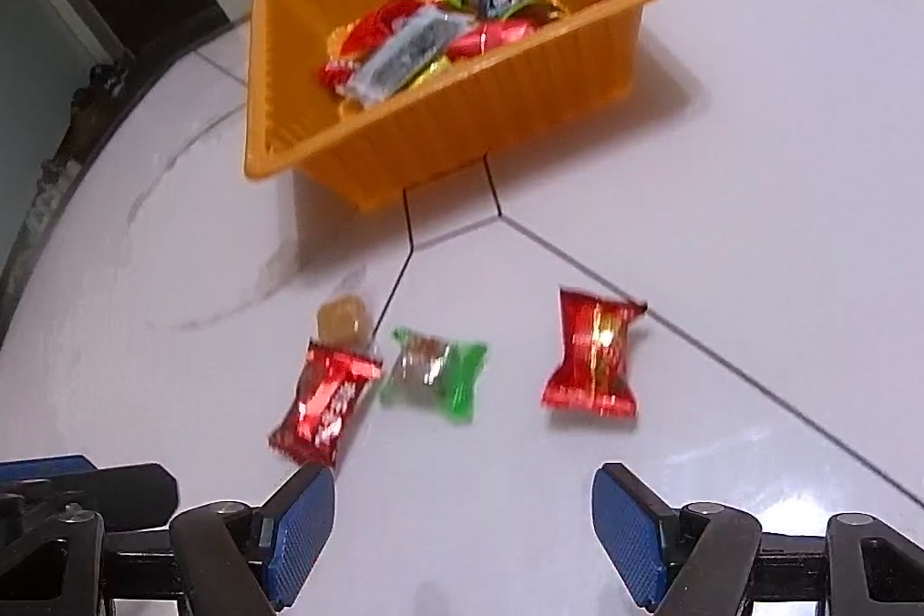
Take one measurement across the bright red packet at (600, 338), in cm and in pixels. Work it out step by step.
True size ~ 4.0 cm
Edge pixels: (588, 411), (607, 299)
Size in pixels = sqrt((607 - 588)**2 + (411 - 299)**2) = 114 px
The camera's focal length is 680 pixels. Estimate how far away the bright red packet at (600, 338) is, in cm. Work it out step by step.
Depth = focal length * true size / size in pixels = 680 * 4.0 / 114 = 23.9 cm
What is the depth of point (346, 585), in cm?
23.9
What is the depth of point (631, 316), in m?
0.240
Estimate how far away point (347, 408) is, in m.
0.270
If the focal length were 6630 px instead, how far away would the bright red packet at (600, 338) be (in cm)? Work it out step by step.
Depth = focal length * true size / size in pixels = 6630 * 4.0 / 114 = 232.6 cm
